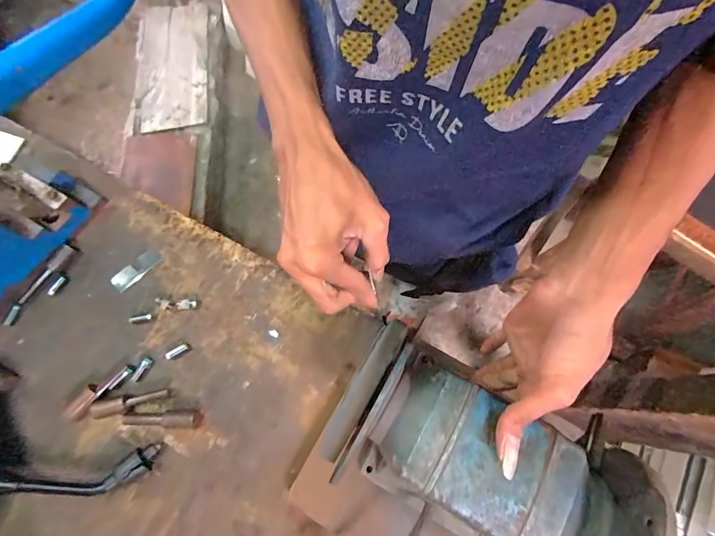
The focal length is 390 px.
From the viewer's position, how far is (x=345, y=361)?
1.481ft

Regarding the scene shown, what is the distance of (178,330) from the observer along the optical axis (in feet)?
1.530

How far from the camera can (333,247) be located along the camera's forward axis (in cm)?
26.3

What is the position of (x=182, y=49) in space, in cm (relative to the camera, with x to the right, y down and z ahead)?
(-68.4, -85.5, 150.6)

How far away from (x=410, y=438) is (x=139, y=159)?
1351 mm

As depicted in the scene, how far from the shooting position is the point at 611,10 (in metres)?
0.150

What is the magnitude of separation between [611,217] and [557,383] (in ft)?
0.392

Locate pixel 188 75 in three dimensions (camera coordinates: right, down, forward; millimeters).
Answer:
(-635, -724, 1454)

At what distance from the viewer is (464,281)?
0.416 meters

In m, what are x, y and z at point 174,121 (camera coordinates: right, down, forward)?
(-0.654, -0.521, 1.375)

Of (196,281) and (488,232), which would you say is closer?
(488,232)

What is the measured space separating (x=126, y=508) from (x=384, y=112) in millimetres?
466

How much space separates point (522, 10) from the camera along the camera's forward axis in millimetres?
161

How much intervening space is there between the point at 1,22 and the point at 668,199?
247.3 cm

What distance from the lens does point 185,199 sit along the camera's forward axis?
1.263 meters

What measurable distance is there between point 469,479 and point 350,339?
223mm

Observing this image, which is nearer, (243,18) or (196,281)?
(243,18)

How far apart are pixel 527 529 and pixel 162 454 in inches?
14.32

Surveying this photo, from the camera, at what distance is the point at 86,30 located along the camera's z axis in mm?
452

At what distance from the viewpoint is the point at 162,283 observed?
48.5cm

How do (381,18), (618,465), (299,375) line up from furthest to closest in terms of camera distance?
(299,375) > (618,465) > (381,18)

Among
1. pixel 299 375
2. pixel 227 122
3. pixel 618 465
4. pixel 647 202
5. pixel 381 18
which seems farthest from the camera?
pixel 227 122
